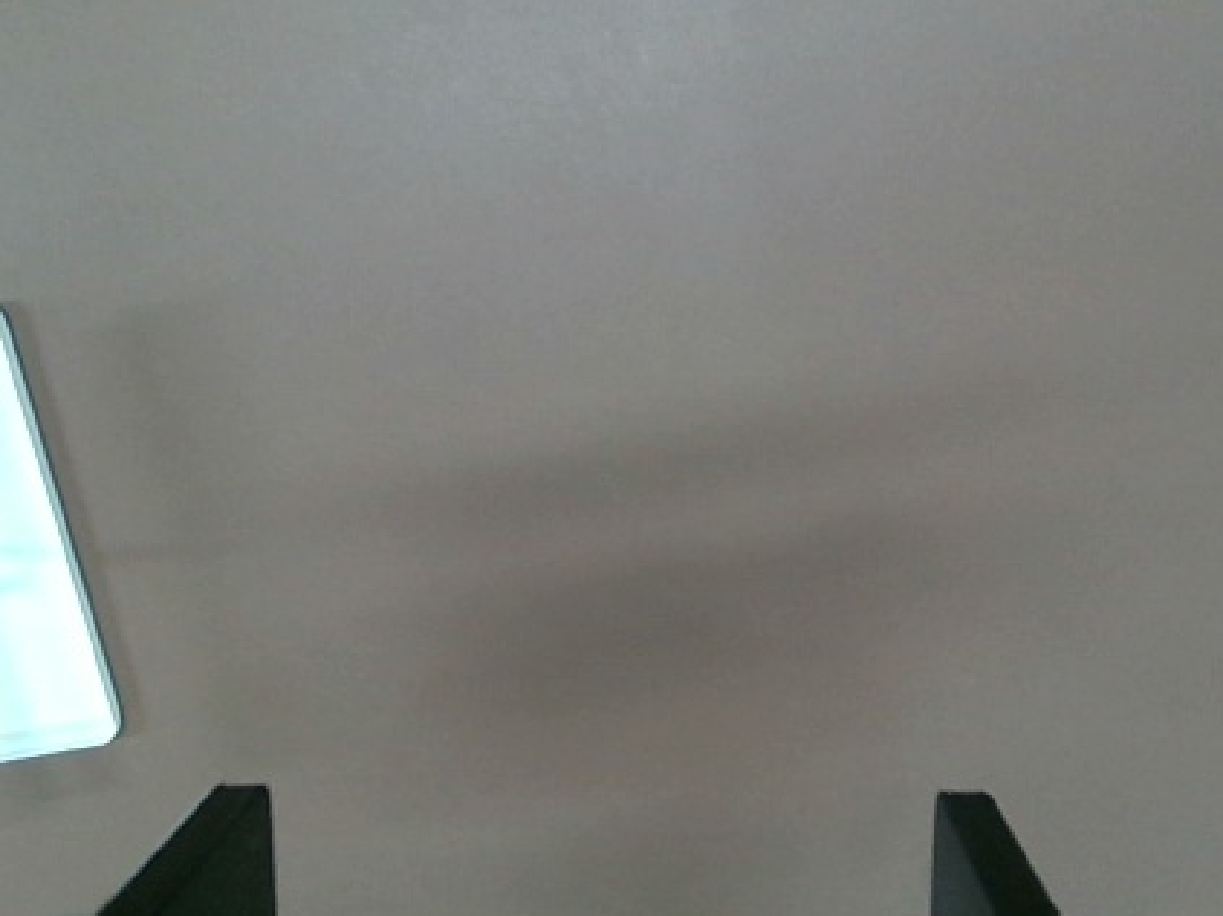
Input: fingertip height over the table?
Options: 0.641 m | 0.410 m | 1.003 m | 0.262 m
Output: 0.410 m
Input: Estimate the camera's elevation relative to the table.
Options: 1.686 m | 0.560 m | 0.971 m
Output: 0.560 m
